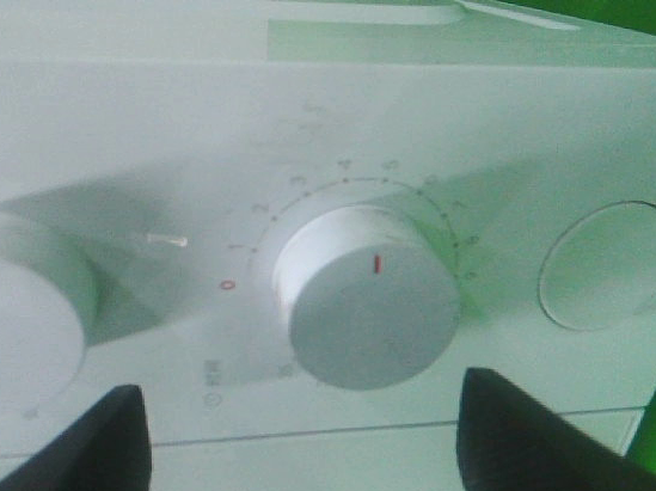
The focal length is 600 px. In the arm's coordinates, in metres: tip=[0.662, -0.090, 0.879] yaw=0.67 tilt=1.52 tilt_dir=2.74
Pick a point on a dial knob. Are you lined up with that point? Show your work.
Dial knob: pixel (366, 298)
Going straight down, the gripper lands at: (289, 418)
Gap right in the image ≈ 0.018 m
Gap up in the image ≈ 0.018 m
Image right, in the arm's axes = (cos(yaw), sin(yaw)) = (cos(0.67), sin(0.67)) = (0.784, 0.621)
Image up, in the arm's axes = (-sin(yaw), cos(yaw)) = (-0.621, 0.784)
Move = gap right * image right + gap up * image up = 0.018 * (0.784, 0.621) + 0.018 * (-0.621, 0.784) = (0.003, 0.025) m
Goal = tip + move = (0.662, -0.090) + (0.003, 0.025) = (0.665, -0.065) m
Distance to move = sqrt(0.003^2 + 0.025^2) = 0.025 m
Lined up (within 0.02 m)? 0.025 >= 0.02, so no
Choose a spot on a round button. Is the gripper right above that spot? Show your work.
Round button: pixel (605, 264)
Going straight down, the gripper lands at: (289, 418)
Gap right in the image ≈ 0.015 m
Gap up in the image ≈ 0.035 m
Image right, in the arm's axes = (cos(yaw), sin(yaw)) = (cos(0.67), sin(0.67)) = (0.784, 0.621)
Image up, in the arm's axes = (-sin(yaw), cos(yaw)) = (-0.621, 0.784)
Move = gap right * image right + gap up * image up = 0.015 * (0.784, 0.621) + 0.035 * (-0.621, 0.784) = (-0.010, 0.037) m
Goal = tip + move = (0.662, -0.090) + (-0.010, 0.037) = (0.652, -0.053) m
Distance to move = sqrt((-0.010)^2 + 0.037^2) = 0.038 m
Lined up (within 0.02 m)? 0.038 >= 0.02, so no
